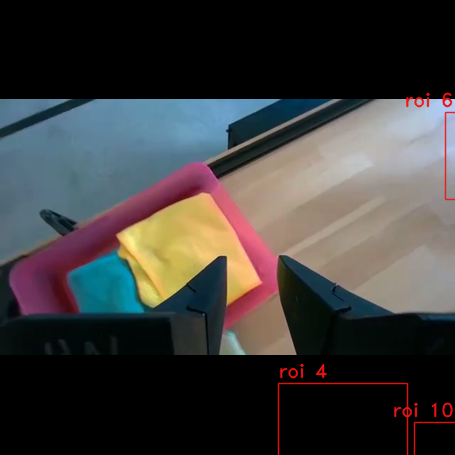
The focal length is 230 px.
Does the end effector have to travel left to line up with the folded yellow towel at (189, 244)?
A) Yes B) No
A
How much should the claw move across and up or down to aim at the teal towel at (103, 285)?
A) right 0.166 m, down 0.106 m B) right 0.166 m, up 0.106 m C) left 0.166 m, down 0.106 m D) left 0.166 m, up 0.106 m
C
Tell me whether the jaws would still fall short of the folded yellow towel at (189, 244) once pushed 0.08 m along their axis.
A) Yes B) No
A
